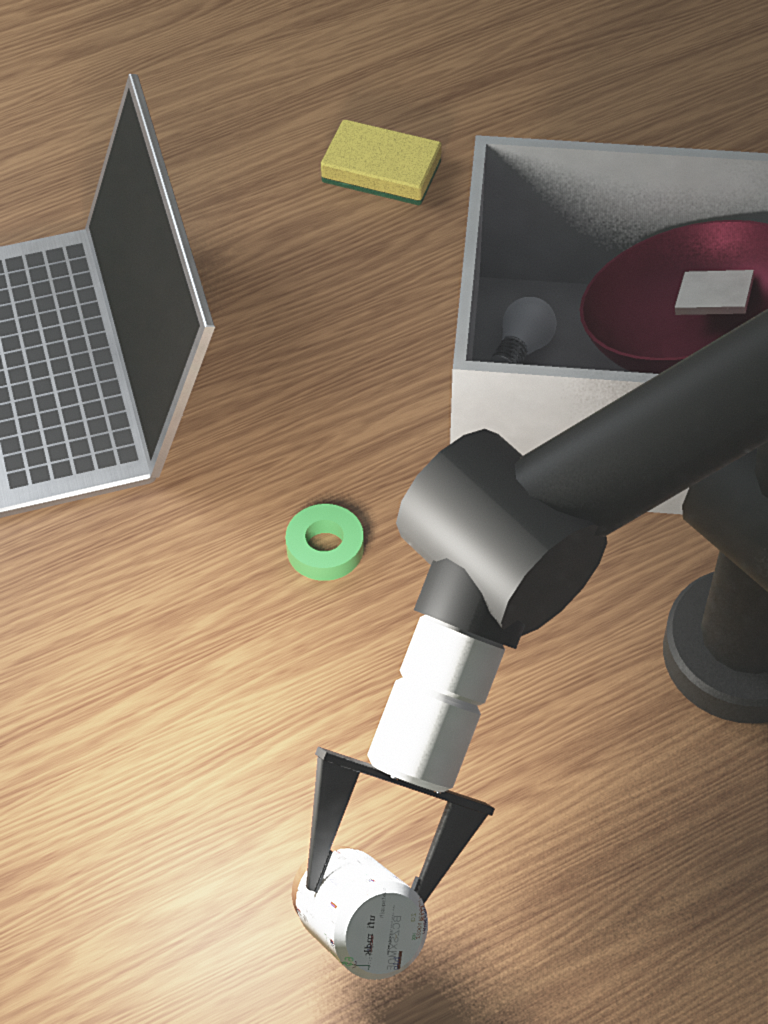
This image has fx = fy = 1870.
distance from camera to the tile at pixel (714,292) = 5.2 feet
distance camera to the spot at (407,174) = 5.8 feet
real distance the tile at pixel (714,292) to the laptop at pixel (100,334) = 1.8 feet
